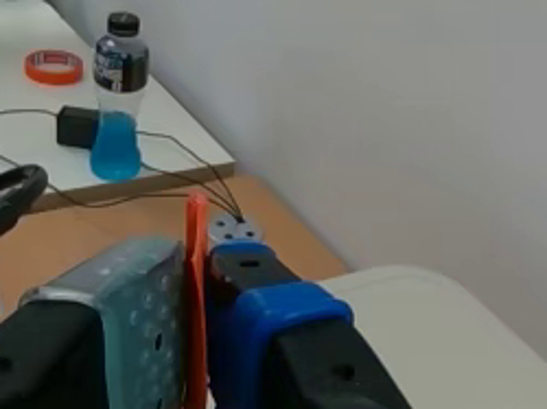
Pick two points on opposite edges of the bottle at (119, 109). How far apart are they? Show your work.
Physical size ~ 22.4 cm
Edges: (118, 180), (122, 14)
Size in pixels = sqrt((122 - 118)**2 + (180 - 14)**2) = 166 px
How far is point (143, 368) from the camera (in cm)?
11.3
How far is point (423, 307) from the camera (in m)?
0.709
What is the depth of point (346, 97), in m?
1.030
